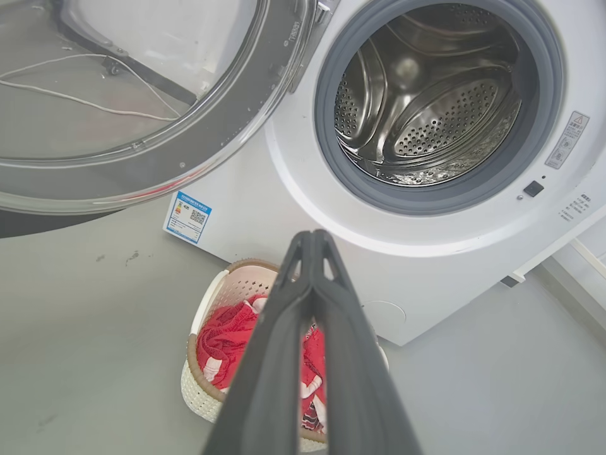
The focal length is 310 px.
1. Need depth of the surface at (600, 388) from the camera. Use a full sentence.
The z-distance from the camera to the surface at (600, 388) is 1056 millimeters.
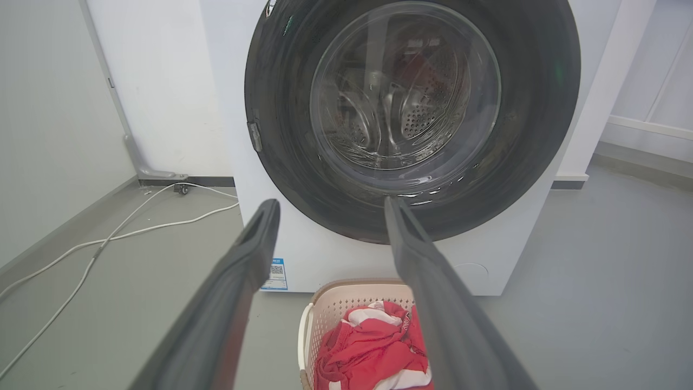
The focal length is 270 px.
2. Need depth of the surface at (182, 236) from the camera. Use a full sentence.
The z-distance from the camera to the surface at (182, 236) is 914 millimeters.
